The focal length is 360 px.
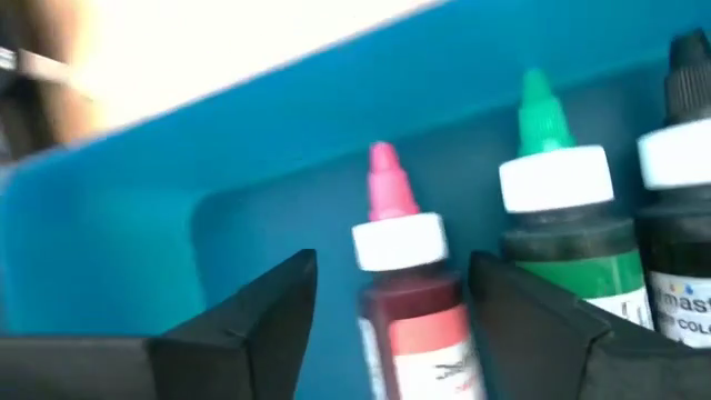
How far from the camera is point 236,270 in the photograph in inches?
6.22

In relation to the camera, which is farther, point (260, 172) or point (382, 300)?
point (260, 172)

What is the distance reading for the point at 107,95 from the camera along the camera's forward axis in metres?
0.18

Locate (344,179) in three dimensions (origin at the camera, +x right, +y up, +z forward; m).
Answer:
(-0.005, 0.009, 0.142)

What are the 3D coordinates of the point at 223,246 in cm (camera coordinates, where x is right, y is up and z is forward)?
(-6.0, -1.9, 15.9)

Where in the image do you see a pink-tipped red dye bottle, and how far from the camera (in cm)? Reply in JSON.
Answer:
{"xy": [402, 278], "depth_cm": 10.1}

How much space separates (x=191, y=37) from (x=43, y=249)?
0.11 metres

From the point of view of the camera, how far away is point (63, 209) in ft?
0.38

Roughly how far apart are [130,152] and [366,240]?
0.07 m

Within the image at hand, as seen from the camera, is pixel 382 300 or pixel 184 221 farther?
pixel 184 221

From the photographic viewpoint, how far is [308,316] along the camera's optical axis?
3.67 inches

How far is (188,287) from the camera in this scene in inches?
6.15

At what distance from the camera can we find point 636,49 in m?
0.11

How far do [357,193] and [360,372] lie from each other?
0.07 meters

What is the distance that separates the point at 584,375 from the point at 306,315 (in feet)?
0.20

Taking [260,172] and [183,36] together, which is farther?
[183,36]

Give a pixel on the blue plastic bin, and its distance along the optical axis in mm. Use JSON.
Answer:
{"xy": [256, 166], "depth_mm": 134}

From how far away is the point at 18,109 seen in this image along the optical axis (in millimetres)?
174

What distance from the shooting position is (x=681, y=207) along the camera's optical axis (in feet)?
0.29
